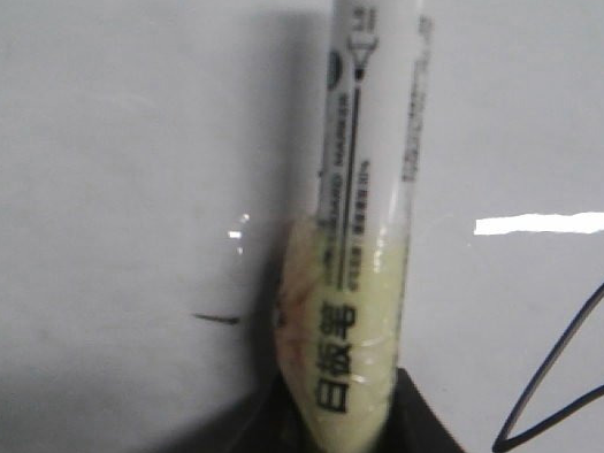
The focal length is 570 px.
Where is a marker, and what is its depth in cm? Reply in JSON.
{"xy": [341, 291], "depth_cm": 9.4}
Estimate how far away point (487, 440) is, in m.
0.14
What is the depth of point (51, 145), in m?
0.10
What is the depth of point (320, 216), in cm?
9.6
